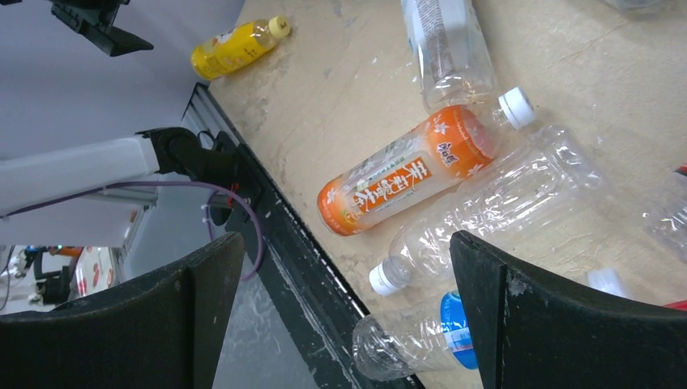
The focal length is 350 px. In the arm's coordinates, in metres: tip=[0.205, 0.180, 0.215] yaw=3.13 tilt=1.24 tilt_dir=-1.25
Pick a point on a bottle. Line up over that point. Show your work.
Bottle: pixel (437, 156)
Going straight down, the gripper lands at: (512, 255)
Gap right in the picture ~ -0.030 m
Gap up in the picture ~ 0.079 m
Picture right, in the arm's axes = (cos(yaw), sin(yaw)) = (cos(3.13), sin(3.13)) = (-1.000, 0.012)
Picture up, in the arm's axes = (-sin(yaw), cos(yaw)) = (-0.012, -1.000)
Move = gap right * picture right + gap up * picture up = -0.030 * (-1.000, 0.012) + 0.079 * (-0.012, -1.000) = (0.029, -0.079) m
Target = tip + move = (0.205, 0.180) + (0.029, -0.079) = (0.234, 0.101) m
Distance to move = sqrt(0.029**2 + (-0.079)**2) = 0.084 m
Lined up already (within 0.02 m)? 0.084 >= 0.02, so no
